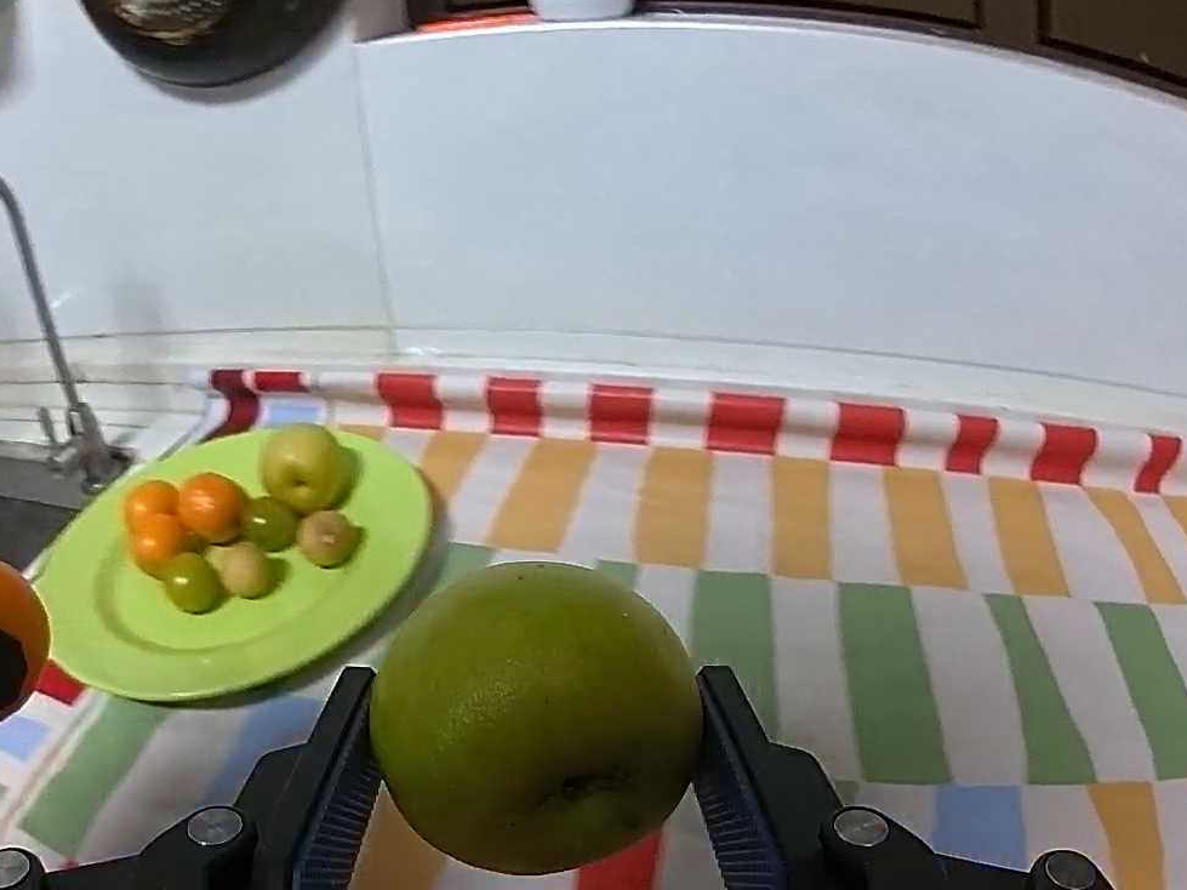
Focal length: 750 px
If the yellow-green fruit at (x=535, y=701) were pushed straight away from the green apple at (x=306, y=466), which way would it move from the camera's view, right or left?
right

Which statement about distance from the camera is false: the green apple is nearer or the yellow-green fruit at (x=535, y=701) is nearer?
the green apple is nearer

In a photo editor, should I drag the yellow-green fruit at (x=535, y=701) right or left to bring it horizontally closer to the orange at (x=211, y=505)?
left

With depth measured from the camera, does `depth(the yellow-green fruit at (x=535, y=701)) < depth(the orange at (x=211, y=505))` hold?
yes

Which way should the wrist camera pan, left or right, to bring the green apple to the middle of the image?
left

